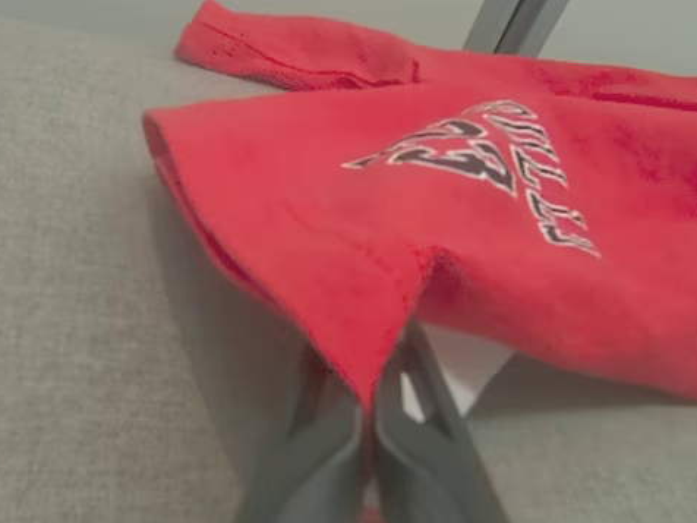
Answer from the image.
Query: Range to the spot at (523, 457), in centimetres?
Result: Around 14.9 cm.
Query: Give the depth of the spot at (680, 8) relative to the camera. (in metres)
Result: Maybe 0.571 m.
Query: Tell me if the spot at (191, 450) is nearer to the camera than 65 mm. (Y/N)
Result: N
